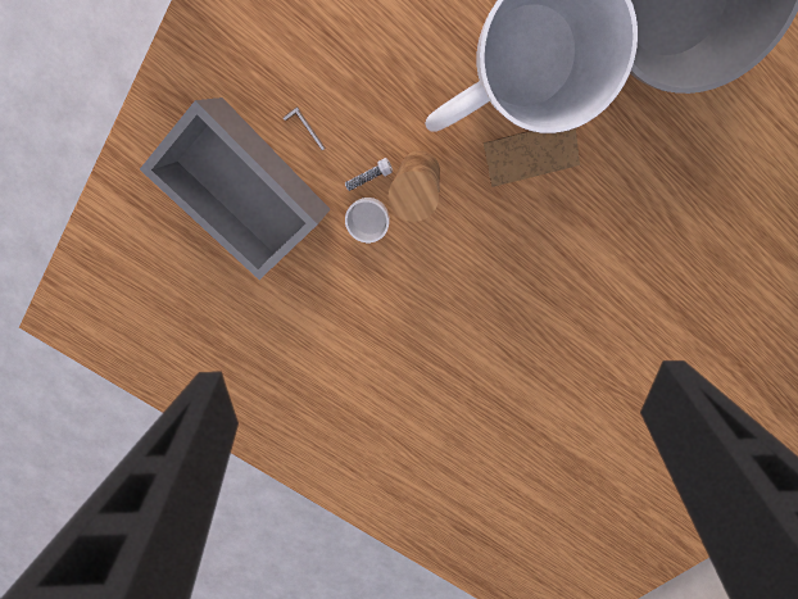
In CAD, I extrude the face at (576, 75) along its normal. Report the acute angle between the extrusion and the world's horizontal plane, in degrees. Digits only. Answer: 8
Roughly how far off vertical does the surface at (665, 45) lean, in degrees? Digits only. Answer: 90
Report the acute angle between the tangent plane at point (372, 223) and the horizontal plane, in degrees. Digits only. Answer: 0
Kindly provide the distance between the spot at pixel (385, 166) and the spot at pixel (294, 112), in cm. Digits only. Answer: 8.0
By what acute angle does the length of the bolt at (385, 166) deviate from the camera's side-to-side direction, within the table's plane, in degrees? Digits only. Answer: 27
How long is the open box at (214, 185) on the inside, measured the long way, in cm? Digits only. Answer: 10.2
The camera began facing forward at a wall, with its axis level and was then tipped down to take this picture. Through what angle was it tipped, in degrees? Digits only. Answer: 65
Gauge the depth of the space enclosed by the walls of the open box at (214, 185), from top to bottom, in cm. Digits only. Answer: 3.9
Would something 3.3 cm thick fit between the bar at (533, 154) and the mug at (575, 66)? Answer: no
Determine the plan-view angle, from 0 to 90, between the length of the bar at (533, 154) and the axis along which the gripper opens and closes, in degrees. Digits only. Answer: 15
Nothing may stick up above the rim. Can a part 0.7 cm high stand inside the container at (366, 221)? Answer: yes
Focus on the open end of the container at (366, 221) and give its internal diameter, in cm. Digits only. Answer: 3.2
